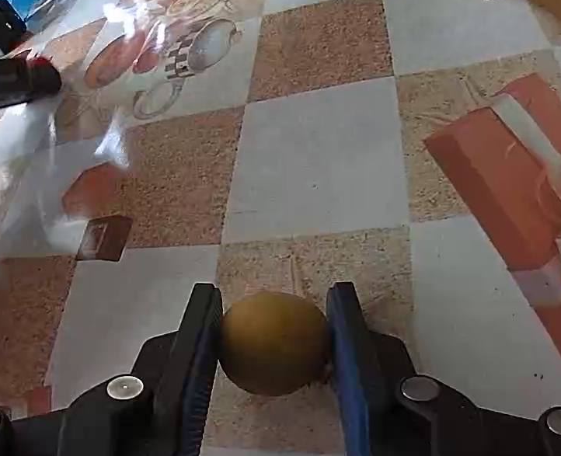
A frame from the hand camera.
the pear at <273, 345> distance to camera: 10 cm.
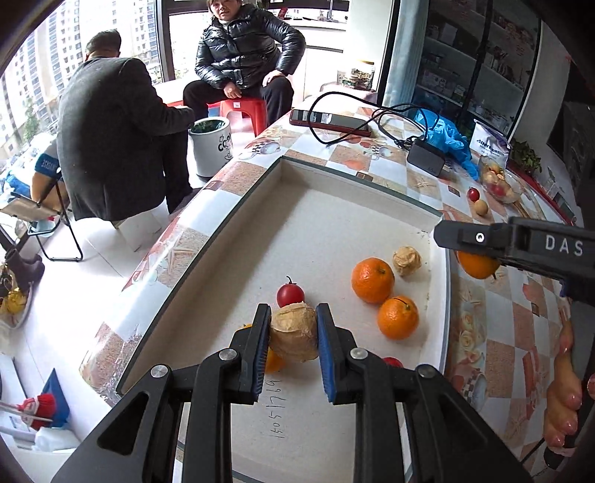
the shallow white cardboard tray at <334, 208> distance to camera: 26 cm.
